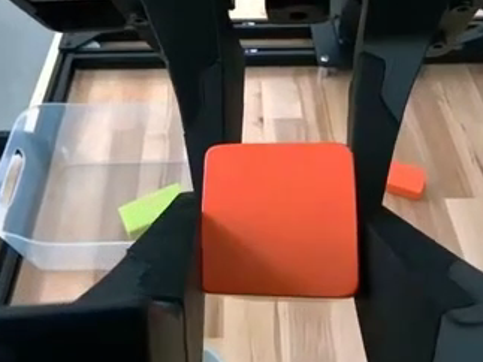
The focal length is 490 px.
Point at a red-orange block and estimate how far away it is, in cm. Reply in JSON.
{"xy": [278, 226], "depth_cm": 9.4}
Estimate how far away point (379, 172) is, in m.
0.139
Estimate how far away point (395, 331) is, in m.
0.077
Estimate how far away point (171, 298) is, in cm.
6.5
